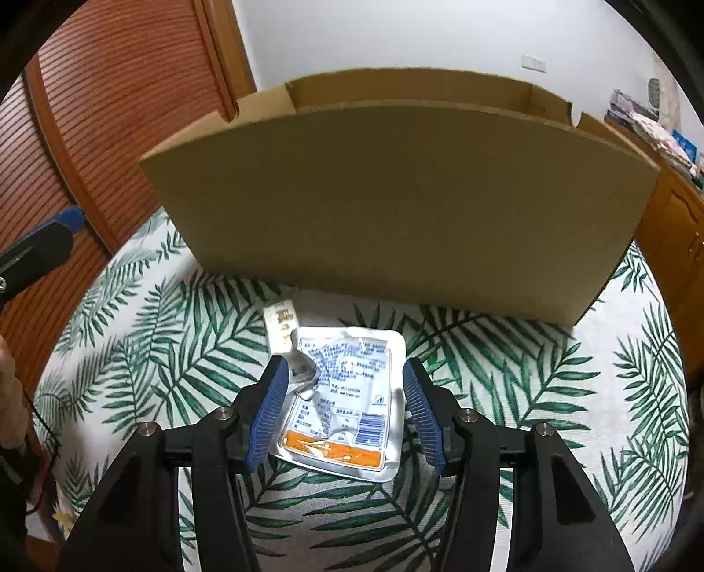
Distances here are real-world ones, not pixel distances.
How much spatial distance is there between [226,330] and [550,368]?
0.219 metres

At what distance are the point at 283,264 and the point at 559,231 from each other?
0.165m

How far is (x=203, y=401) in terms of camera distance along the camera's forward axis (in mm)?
147

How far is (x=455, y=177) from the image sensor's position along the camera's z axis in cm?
9.4

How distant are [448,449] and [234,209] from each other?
0.158 metres

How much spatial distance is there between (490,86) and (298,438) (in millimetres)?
357

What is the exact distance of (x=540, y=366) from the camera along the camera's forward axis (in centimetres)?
12.7

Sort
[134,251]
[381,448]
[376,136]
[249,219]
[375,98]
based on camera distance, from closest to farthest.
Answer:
1. [376,136]
2. [381,448]
3. [249,219]
4. [375,98]
5. [134,251]

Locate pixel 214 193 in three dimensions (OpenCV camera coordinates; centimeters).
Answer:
(-7.7, -5.8, 14.1)

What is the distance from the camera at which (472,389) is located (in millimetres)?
129

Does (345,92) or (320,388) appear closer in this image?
(320,388)

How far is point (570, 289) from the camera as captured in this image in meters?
0.114

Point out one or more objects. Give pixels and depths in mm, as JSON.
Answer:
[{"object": "silver snack pouch", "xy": [347, 396], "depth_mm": 128}, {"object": "small beige packet", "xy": [281, 325], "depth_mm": 160}]

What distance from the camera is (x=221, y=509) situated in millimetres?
41

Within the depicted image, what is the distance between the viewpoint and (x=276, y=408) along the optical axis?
0.098m

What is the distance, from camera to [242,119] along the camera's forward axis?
0.220 meters

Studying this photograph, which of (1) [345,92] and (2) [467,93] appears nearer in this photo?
(2) [467,93]

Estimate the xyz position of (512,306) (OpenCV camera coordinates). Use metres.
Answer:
(0.103, 0.009, 0.143)
